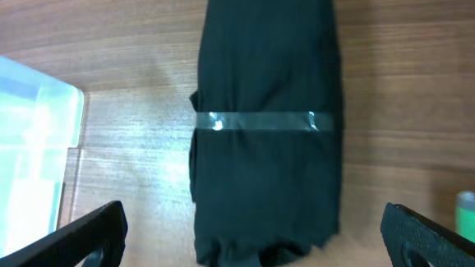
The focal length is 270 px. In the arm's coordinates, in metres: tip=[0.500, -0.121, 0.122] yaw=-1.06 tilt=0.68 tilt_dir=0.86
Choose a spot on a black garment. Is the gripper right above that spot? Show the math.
Black garment: pixel (265, 172)
Spot straight below the gripper: (295, 197)
Gap right in the picture ~ -0.020 m
Gap up in the picture ~ 0.016 m
Picture right, in the arm's axes = (cos(yaw), sin(yaw)) = (cos(-1.06), sin(-1.06)) = (0.489, -0.872)
Picture up, in the arm's axes = (-sin(yaw), cos(yaw)) = (0.872, 0.489)
Move = gap right * picture right + gap up * picture up = -0.020 * (0.489, -0.872) + 0.016 * (0.872, 0.489) = (0.004, 0.025) m
New position = tip + move = (0.500, -0.121) + (0.004, 0.025) = (0.504, -0.096) m
Distance to move = sqrt(0.004**2 + 0.025**2) = 0.025 m
Lined up (within 0.02 m)? 0.025 >= 0.02, so no
